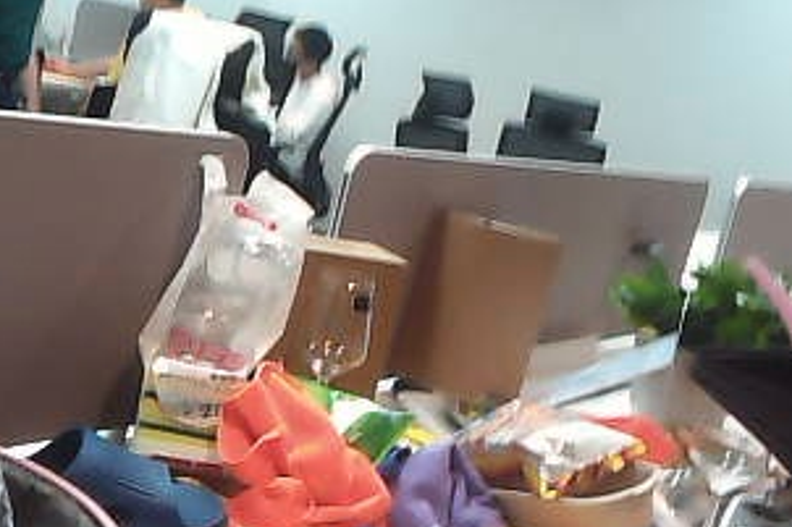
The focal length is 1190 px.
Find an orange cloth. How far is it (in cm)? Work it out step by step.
Location: (310, 488)
Endpoints: (223, 463), (356, 448)
Size in pixels = √((356 - 223)² + (463 - 448)²) = 134 px
Physical size ≈ 12.9 cm
Depth = focal length × physical size / size in pixels = 1190 × 12.9 / 134 = 114.6 cm
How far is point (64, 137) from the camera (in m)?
1.072
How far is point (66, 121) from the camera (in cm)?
106.9
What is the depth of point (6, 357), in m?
1.107
